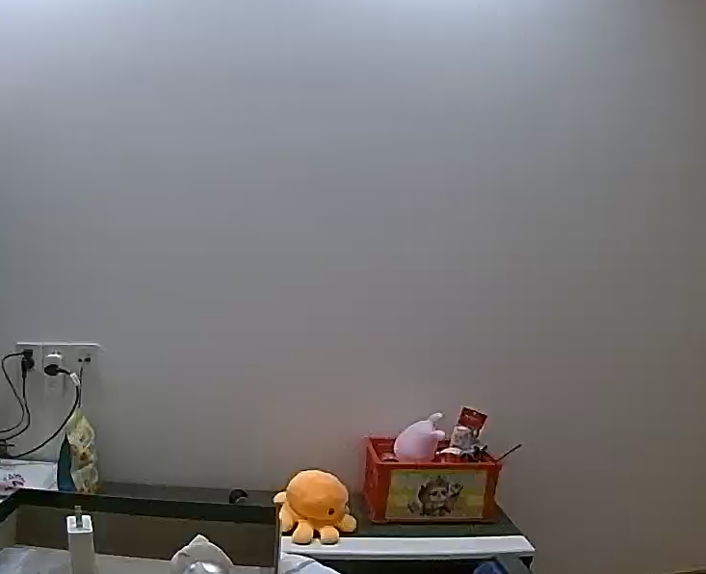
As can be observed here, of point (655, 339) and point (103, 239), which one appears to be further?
point (655, 339)

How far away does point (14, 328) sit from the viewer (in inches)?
55.51

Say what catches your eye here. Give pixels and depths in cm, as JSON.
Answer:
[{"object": "red crate", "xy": [432, 487], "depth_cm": 134.6}, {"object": "white charger", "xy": [81, 545], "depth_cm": 43.8}, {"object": "orange plush", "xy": [317, 497], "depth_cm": 123.5}]

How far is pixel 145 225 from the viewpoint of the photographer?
1456 mm

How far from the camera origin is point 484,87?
5.172 ft

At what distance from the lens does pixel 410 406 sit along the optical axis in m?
1.551

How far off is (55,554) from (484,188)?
1.378m

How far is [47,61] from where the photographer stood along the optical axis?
1.417 metres

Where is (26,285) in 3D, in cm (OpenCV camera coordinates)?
(-85.9, -2.6, 141.3)

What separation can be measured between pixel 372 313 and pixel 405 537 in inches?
22.33

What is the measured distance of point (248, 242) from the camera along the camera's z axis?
4.890 ft

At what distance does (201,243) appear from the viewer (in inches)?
58.04

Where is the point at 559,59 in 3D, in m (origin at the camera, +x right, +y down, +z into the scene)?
(0.637, -0.685, 1.611)

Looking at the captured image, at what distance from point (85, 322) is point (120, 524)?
105.2 centimetres

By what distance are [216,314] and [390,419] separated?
20.93 inches

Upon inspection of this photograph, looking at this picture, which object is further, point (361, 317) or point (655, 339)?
point (655, 339)

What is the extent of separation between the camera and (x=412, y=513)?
133.9 cm
